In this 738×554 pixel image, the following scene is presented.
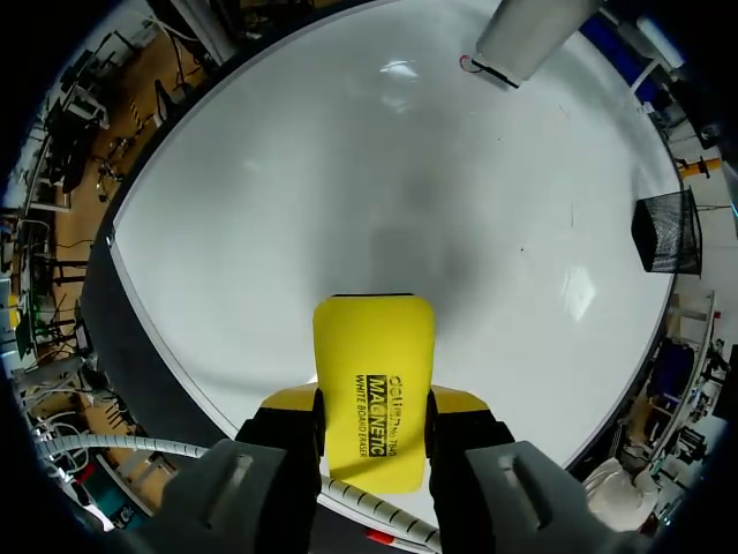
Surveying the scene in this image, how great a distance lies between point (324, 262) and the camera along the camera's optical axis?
15.0cm

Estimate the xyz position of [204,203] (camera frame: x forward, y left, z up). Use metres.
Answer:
(0.145, 0.129, 0.060)

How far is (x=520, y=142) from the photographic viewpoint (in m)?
0.149

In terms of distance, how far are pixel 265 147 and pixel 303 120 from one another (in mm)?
34

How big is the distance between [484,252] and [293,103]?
181 mm

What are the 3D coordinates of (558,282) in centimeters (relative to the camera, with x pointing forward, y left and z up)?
(15.5, -14.8, 0.0)

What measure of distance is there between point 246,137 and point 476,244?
188 mm

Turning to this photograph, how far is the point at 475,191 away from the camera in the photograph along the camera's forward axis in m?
0.150

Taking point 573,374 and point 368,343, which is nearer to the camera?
point 368,343

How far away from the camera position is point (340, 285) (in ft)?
0.495

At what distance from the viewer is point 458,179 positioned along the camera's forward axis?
149 mm

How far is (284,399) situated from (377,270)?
95mm

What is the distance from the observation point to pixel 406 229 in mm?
150

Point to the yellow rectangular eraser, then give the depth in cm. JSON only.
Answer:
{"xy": [375, 387], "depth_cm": 9.3}

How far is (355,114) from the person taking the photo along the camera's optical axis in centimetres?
14.5

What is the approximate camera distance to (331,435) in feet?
0.309

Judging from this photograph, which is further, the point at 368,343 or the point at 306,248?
the point at 306,248
